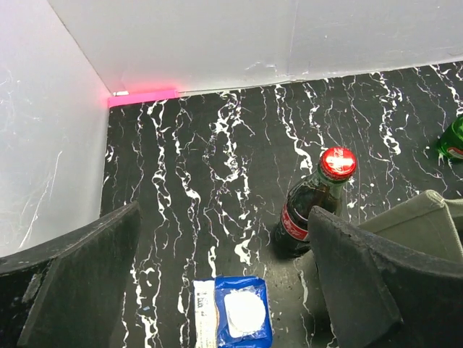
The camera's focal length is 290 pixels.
Query: Lateral offset direction of the cola bottle at (318, 196) relative to the TCP: left or right?
Result: Right.
Query: whats the distance to the blue carton at (235, 312) from the gripper fingers
Result: Approx. 116 millimetres.
Query: find the forward offset of the cola bottle at (318, 196) from the fingertips along the gripper's axis
Result: Approx. 76 millimetres.
